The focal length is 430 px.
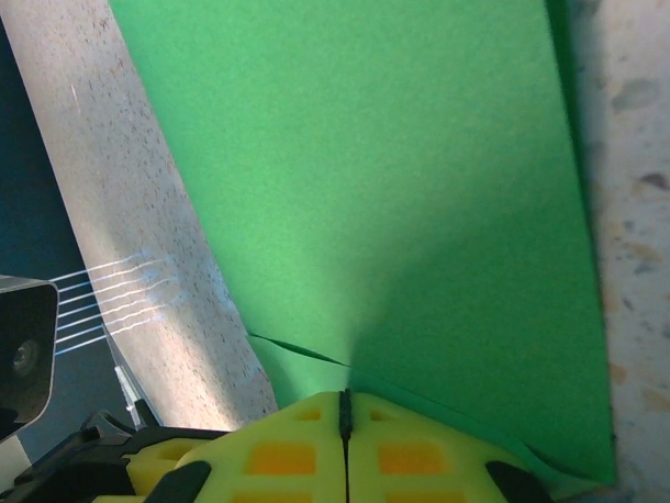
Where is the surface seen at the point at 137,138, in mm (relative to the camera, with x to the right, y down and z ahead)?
(-83, -47, 181)

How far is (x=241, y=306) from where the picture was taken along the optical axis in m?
0.139

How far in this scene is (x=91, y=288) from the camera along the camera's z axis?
2.109 ft

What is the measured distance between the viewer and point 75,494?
0.132 m

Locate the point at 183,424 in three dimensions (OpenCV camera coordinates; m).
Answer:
(-0.111, 0.128, 0.316)

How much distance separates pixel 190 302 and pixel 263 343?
0.237 feet

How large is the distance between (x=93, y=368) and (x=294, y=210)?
0.719 m

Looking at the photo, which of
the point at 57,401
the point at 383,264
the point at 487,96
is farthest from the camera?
the point at 57,401

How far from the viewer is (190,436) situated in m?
0.148

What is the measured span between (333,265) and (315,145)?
2.3cm

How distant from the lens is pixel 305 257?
92 mm

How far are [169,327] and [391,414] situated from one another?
0.647ft

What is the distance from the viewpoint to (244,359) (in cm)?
15.4

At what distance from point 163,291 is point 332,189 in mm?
185

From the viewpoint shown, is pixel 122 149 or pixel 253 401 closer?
pixel 253 401

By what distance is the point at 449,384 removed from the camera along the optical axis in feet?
0.227

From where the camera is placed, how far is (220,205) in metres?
0.120

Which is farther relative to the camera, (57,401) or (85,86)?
(57,401)

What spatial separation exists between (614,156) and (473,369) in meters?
0.035

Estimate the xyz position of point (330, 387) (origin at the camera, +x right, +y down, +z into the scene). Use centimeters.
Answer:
(-0.1, 3.3, 10.5)

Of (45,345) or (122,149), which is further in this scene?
(122,149)

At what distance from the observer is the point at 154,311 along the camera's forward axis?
0.271 metres

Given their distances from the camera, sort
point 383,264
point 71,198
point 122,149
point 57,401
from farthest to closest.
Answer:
1. point 57,401
2. point 71,198
3. point 122,149
4. point 383,264
